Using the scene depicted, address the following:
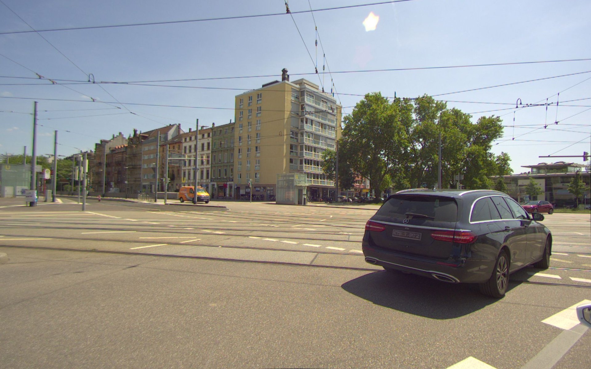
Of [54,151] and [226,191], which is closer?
[54,151]

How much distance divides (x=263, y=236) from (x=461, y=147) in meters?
52.8

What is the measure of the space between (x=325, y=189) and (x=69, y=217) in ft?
196

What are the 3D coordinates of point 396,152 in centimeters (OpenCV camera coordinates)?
(1717, -566, 5265)

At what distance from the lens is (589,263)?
6.23 meters

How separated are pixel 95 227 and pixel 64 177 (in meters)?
73.4

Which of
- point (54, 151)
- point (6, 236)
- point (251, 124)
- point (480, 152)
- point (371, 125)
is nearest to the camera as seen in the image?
point (6, 236)

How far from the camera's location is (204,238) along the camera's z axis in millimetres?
8472

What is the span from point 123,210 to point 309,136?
160 feet

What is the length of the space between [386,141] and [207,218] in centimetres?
4204

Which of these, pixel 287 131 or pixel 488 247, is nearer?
pixel 488 247

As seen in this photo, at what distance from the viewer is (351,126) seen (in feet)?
188

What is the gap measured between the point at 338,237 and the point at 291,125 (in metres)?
53.4

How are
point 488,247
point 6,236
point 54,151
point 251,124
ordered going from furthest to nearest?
point 251,124 > point 54,151 > point 6,236 > point 488,247

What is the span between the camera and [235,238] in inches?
335

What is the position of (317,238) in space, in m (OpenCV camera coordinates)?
(0.56, 1.45, 8.79)

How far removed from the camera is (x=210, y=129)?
246ft

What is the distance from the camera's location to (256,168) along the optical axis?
209 feet

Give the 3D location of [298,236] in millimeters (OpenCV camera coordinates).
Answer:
(13, 1477, 9349)

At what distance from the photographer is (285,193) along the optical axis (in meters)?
42.5

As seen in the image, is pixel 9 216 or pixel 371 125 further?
pixel 371 125

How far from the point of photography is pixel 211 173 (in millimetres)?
74747

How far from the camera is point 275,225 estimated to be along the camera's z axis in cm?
1197
